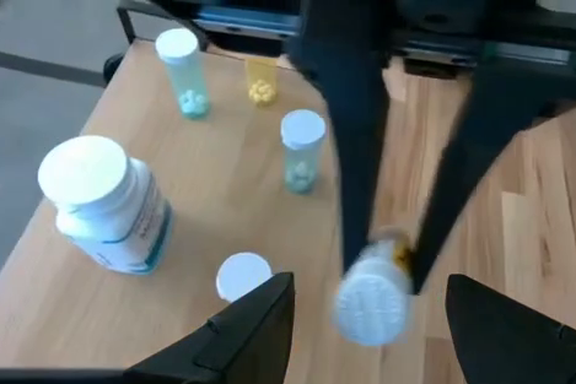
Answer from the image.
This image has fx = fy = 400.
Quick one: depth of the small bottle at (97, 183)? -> 0.186 m.
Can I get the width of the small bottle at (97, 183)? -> 0.054 m.
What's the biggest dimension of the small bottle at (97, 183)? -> 0.084 m.
